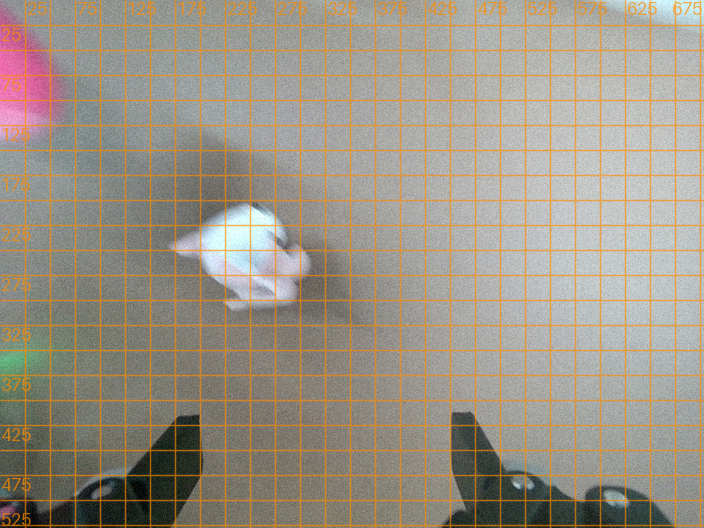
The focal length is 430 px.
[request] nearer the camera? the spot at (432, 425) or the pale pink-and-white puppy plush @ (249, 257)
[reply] Of the spot at (432, 425) and the pale pink-and-white puppy plush @ (249, 257), the camera is closer to the pale pink-and-white puppy plush @ (249, 257).
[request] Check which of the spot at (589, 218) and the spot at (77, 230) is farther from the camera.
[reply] In this photo, of the spot at (589, 218) and the spot at (77, 230), the more distant one is the spot at (77, 230).
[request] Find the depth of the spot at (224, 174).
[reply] In camera coordinates, the spot at (224, 174) has a depth of 71.0 cm.
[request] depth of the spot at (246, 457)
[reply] The distance from the camera to the spot at (246, 457) is 70.0 cm.
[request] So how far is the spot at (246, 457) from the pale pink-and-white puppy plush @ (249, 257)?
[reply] The spot at (246, 457) and the pale pink-and-white puppy plush @ (249, 257) are 37.2 cm apart.
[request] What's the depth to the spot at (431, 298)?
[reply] The depth of the spot at (431, 298) is 62.5 cm.
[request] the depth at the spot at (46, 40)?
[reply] The depth of the spot at (46, 40) is 80.8 cm.
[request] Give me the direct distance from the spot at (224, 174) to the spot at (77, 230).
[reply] Taking depth into account, the spot at (224, 174) and the spot at (77, 230) are 32.3 cm apart.
